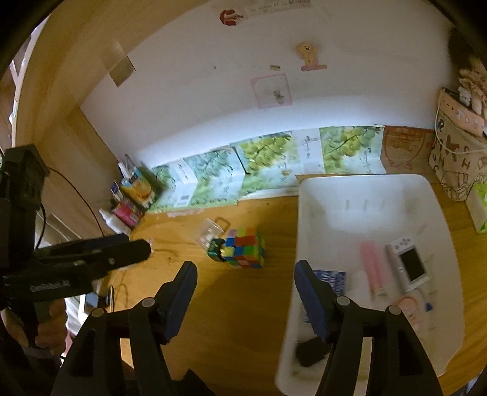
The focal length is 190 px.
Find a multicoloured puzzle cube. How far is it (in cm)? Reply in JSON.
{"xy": [244, 248], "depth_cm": 29.9}
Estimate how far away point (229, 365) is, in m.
0.230
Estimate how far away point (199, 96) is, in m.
0.341
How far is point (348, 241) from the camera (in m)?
0.293
